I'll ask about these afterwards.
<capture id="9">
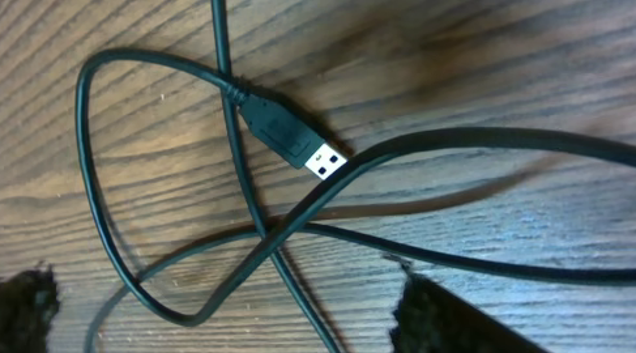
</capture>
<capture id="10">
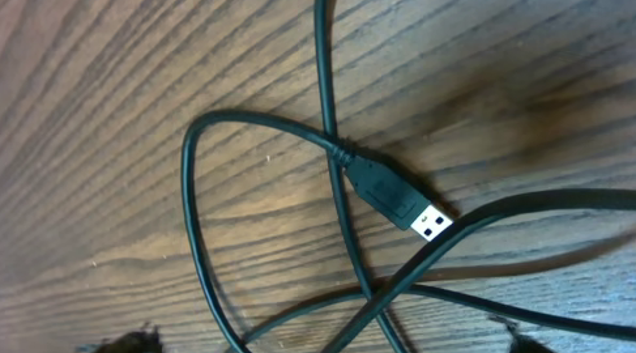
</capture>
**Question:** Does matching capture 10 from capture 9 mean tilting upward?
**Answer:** Yes

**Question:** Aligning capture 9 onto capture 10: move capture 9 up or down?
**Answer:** Down

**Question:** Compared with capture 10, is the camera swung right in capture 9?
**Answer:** Yes

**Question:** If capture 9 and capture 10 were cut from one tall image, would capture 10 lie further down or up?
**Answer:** Up

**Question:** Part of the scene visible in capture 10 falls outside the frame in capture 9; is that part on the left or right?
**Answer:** Left

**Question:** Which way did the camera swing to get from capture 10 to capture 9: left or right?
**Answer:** Right

